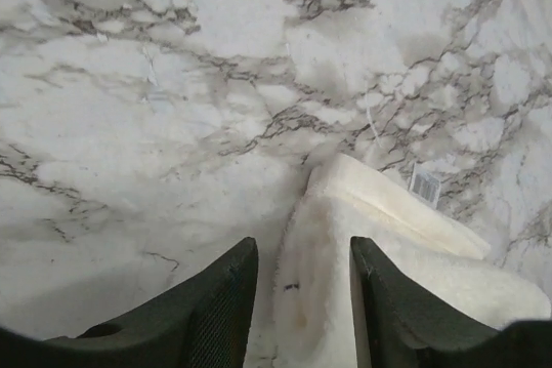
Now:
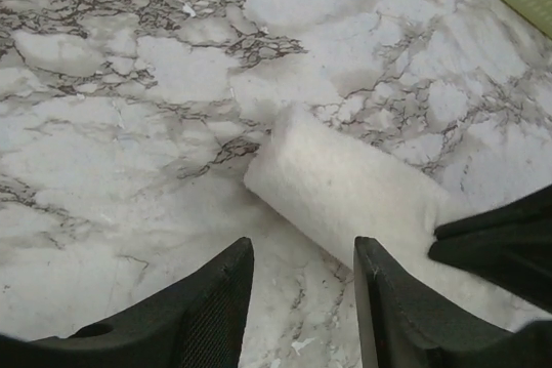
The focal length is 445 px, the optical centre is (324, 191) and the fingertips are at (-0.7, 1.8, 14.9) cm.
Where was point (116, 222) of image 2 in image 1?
[141, 209]
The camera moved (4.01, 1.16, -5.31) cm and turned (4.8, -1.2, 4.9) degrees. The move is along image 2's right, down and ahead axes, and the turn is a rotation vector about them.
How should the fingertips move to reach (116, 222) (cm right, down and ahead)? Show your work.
In image 1: (141, 209)
Lens distortion: small
Without the rotation = (141, 209) rotated by (-4.8, 1.2, -4.9) degrees = (154, 261)
Shift in y = 261 − 222 = 39 px
Pixels from centre = 261 − 191 = 70 px
Depth = (focal length × move down − pixels from centre × move ahead) / shift = (445 × 1.16 − 70 × (-5.31)) / 39 = (516.2 − (-371.7)) / 39 = 887.9 / 39 = 22.8 cm
Right of the camera = (x − centre x) × depth / focal length = (116 − 324) × 22.8 / 445 = -10.7 cm
Down from the camera = (y − centre y) × depth / focal length = (222 − 191) × 22.8 / 445 = 1.6 cm
From the fingertips = (right, down, depth) − fingertips = (-10.7, 1.6, 22.8) − (-0.7, 1.8, 14.9) = (-10.0, -0.2, 7.9) cm
Between the fingers? no
